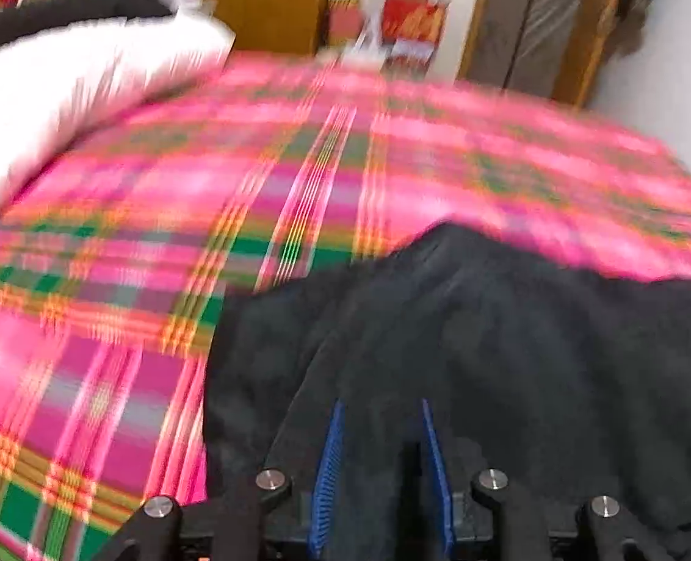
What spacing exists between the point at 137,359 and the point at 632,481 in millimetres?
293

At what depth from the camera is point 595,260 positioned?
0.367 metres

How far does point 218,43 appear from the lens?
0.768 metres

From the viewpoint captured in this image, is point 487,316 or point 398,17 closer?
point 487,316

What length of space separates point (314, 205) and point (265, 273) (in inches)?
4.31

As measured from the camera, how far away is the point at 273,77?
0.794 meters

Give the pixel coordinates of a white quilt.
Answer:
(18, 123)

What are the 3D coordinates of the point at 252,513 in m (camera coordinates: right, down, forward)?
(-0.020, 0.046, 0.063)

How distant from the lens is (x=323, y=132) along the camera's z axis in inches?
21.13

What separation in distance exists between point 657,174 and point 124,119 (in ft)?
3.743

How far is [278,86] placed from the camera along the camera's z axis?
0.738m

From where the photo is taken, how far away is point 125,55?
0.514 meters

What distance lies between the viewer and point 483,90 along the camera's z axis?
93.2 cm

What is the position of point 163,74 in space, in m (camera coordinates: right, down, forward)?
(-0.382, -0.429, 0.626)

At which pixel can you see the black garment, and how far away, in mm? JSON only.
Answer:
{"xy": [506, 355], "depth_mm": 136}

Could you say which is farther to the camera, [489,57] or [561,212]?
[489,57]

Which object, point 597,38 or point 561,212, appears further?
point 597,38

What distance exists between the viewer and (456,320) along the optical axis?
0.488 feet

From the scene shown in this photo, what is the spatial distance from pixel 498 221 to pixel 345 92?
500 mm
